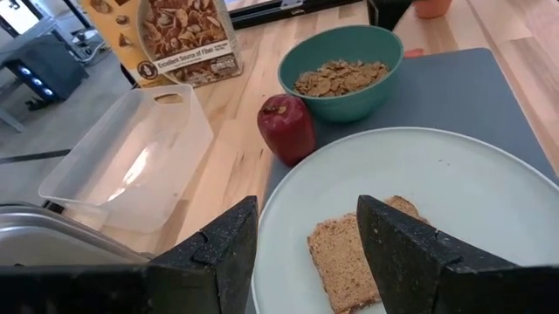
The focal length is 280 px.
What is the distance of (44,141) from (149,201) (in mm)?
2686

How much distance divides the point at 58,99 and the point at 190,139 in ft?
10.734

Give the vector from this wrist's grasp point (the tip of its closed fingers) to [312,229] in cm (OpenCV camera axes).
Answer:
(1.9, 4.9, 16.4)

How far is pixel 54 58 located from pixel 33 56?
0.198 meters

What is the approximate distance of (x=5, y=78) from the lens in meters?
2.669

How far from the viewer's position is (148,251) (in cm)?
32.8

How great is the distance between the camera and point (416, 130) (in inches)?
12.08

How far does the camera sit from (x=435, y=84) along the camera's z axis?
36.7 cm

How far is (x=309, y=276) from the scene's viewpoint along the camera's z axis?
0.248m

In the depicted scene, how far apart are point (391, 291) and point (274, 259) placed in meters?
0.194

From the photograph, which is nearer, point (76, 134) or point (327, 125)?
point (327, 125)

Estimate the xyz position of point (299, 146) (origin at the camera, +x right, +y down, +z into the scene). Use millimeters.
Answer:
(18, -15, 310)

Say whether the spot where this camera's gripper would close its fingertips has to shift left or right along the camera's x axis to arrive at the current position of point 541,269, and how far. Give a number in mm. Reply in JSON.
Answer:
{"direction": "right", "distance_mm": 26}

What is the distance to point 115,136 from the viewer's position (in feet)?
1.392

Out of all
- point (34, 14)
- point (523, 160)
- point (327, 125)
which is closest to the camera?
point (523, 160)

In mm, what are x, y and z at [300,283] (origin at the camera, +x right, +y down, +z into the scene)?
(16, 108, 245)

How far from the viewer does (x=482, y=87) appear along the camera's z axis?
0.340 metres

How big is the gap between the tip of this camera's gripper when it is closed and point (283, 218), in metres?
0.183

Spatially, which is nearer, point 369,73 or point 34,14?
point 369,73

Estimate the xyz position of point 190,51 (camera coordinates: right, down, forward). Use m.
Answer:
(-0.163, -0.192, 0.502)

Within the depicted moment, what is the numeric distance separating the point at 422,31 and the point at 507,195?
0.318 metres

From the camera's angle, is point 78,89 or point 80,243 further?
point 78,89

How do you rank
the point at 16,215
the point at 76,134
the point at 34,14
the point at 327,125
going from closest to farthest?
the point at 16,215, the point at 327,125, the point at 76,134, the point at 34,14

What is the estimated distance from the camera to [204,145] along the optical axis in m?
0.414

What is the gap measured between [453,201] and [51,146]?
277.5 cm

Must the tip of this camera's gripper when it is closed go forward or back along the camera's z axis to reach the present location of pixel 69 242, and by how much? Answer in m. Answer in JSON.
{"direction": "forward", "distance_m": 0.084}

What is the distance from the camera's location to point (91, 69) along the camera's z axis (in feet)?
10.266
